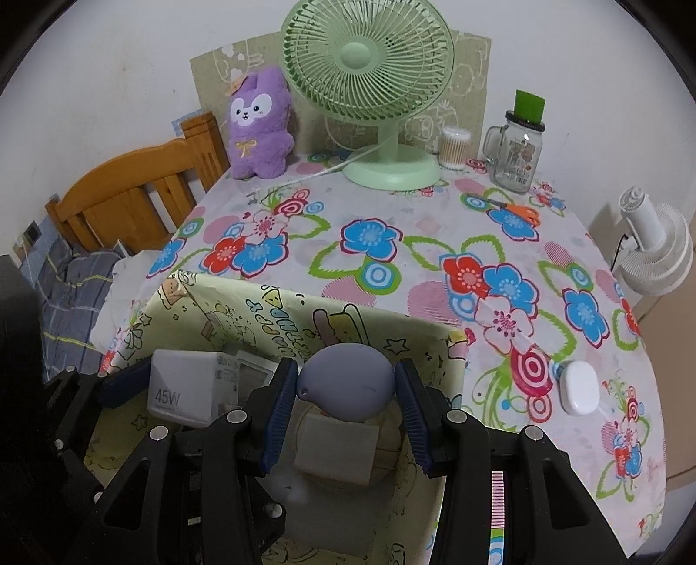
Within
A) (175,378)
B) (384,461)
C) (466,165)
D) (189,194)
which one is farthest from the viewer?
(189,194)

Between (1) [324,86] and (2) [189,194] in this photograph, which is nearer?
(1) [324,86]

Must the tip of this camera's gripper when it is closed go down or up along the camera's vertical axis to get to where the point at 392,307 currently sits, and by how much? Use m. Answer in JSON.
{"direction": "up", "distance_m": 0.027}

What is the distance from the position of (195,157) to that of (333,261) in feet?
1.494

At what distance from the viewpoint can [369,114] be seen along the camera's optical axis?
0.928ft

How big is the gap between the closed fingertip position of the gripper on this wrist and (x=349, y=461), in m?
0.058

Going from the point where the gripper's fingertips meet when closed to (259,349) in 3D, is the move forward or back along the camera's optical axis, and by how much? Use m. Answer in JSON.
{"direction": "forward", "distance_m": 0.066}

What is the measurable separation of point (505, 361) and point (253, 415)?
21.5 centimetres

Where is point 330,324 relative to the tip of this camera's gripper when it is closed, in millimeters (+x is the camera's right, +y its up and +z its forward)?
(-9, 22, 15)

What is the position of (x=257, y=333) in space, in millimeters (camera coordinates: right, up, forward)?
(-61, -25, 176)

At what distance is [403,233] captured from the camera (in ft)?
1.045

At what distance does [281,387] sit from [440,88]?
1.134 ft

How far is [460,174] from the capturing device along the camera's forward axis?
1.367 ft

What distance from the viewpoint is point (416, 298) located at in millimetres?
256

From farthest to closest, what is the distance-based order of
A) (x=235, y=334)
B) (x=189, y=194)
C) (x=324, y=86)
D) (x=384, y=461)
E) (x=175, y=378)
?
(x=189, y=194), (x=324, y=86), (x=235, y=334), (x=384, y=461), (x=175, y=378)

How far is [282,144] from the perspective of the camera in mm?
410

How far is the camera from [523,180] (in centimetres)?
35.1

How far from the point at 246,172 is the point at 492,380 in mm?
501

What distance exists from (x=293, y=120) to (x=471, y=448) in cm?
58.1

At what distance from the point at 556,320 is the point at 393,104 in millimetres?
313

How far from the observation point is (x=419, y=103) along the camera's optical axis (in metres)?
0.259

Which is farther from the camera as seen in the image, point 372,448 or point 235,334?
point 235,334

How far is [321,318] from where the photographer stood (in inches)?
5.64

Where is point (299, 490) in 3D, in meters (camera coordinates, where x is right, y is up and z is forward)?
(-0.032, -0.135, 0.151)

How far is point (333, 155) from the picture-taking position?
488mm

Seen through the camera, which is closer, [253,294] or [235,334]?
[253,294]

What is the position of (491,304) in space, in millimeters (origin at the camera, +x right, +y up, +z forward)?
(148, -6, 244)
